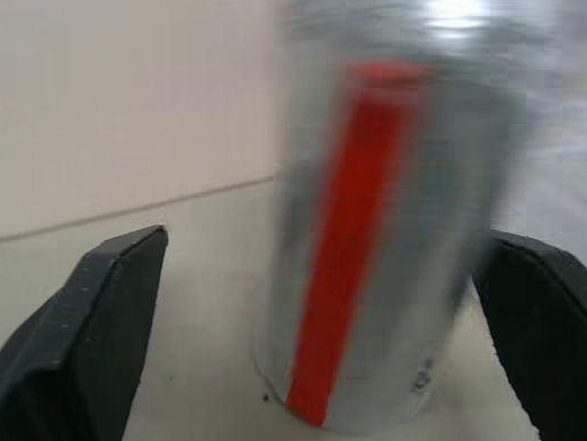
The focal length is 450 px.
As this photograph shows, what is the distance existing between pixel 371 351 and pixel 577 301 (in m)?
0.04

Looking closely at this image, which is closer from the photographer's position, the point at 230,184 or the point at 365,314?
the point at 365,314

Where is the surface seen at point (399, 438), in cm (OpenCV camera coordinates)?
(2.4, 5.0, 10.3)

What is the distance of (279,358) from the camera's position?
10.1 centimetres

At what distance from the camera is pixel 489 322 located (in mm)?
89

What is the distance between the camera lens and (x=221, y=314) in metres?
0.12

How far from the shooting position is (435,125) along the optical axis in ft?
0.20

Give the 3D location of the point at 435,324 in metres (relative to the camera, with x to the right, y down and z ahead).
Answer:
(0.027, 0.020, 0.087)

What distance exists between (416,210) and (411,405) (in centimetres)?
5.5

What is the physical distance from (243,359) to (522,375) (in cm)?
6.4

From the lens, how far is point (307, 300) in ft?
0.27

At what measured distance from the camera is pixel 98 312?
64 mm

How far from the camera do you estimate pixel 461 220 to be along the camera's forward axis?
2.87 inches

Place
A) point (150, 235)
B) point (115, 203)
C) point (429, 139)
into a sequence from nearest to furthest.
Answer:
point (429, 139) < point (150, 235) < point (115, 203)

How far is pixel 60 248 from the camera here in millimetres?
141

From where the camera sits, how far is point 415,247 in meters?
0.07

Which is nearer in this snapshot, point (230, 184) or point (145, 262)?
point (145, 262)

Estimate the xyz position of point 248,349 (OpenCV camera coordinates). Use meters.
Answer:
(-0.012, 0.034, 0.118)

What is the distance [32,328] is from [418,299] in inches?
2.47

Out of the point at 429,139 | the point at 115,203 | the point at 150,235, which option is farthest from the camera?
the point at 115,203

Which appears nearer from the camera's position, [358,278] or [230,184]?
[358,278]

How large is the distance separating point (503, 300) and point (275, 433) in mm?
57

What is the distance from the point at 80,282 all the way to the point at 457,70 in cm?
6.3
